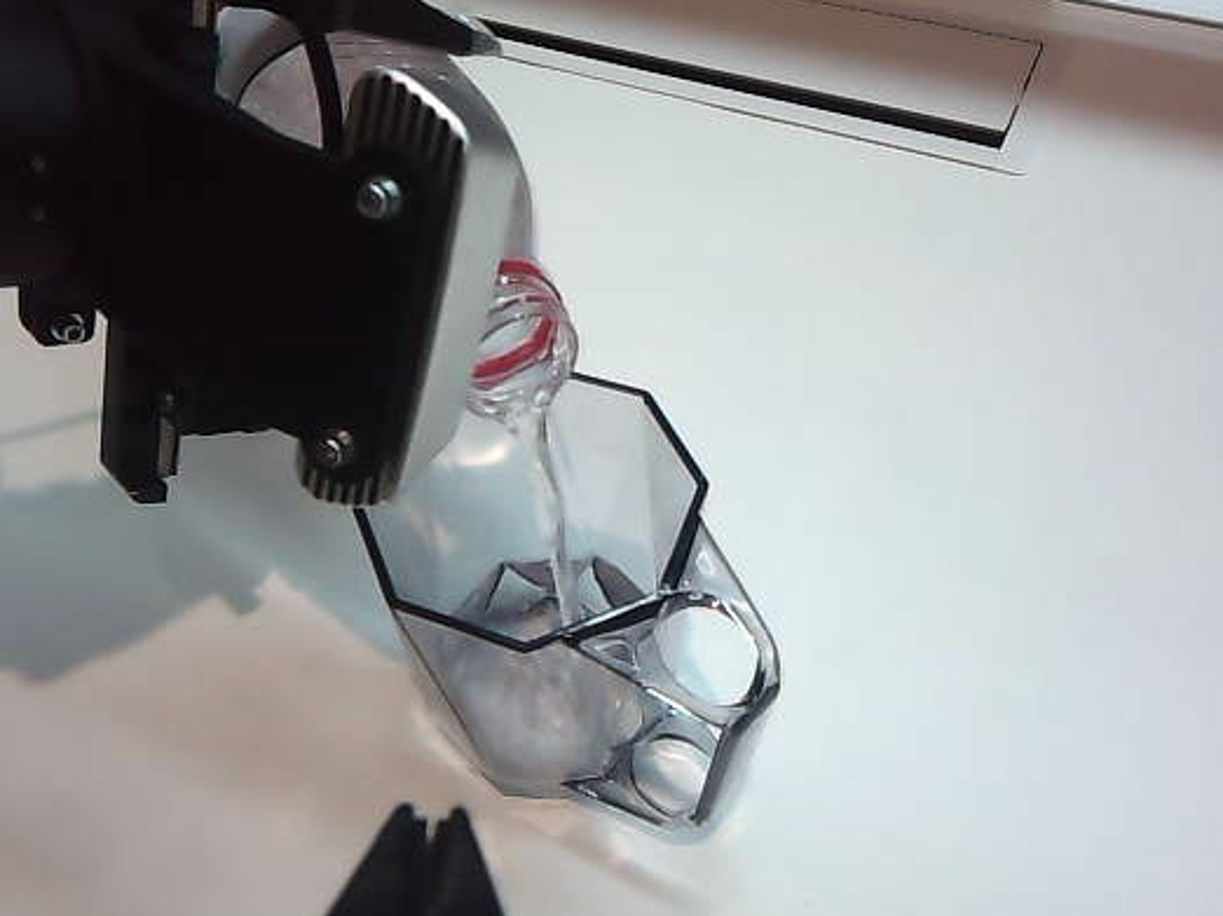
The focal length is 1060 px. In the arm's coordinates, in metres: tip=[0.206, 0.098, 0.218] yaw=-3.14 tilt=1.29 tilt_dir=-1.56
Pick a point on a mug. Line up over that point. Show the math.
Mug: pixel (570, 631)
Going straight down, the gripper lands: below the picture
Gap right in the picture ≈ 0.011 m
Gap up in the picture ≈ 0.081 m
Picture right, in the arm's axes = (cos(yaw), sin(yaw)) = (cos(-3.14), sin(-3.14)) = (-1.000, -0.002)
Picture up, in the arm's axes = (-sin(yaw), cos(yaw)) = (0.002, -1.000)
Move = gap right × picture right + gap up × picture up = 0.011 × (-1.000, -0.002) + 0.081 × (0.002, -1.000) = (-0.011, -0.081) m
New position = tip + move = (0.206, 0.098) + (-0.011, -0.081) = (0.195, 0.017) m
Length of the move = √((-0.011)² + (-0.081)²) = 0.082 m
Lined up already (within 0.02 m)? 0.082 ≥ 0.02, so no
